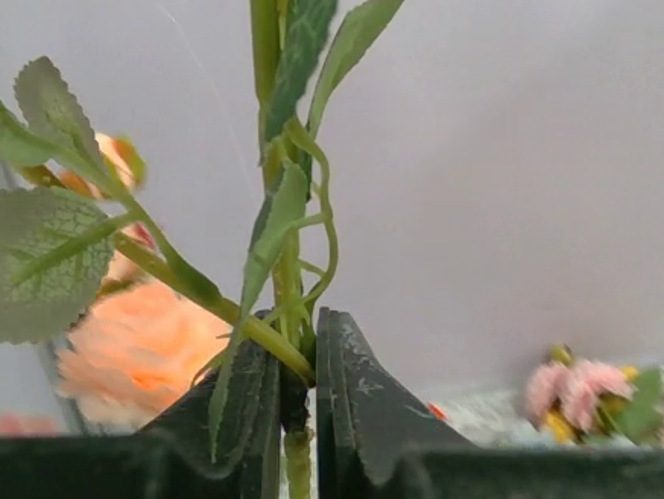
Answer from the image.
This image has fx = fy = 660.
The distance from the camera to pixel (623, 23) comes out to 58.7 cm.
The camera sees pixel (523, 127) at a depth of 62.9 cm.
Seen from the camera, pixel (397, 486) lies at a depth of 3.3 cm.
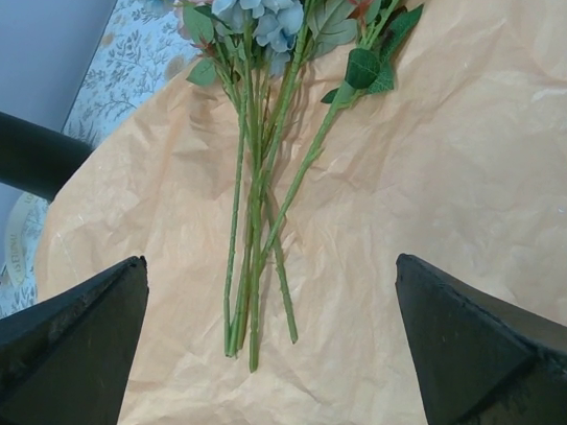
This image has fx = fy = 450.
The distance from the camera to pixel (521, 56) comes out to 29.2 cm.
The camera sees pixel (323, 64) at a depth of 42.2 cm.
Seen from the camera, pixel (191, 131) lies at a depth of 49.4 cm.
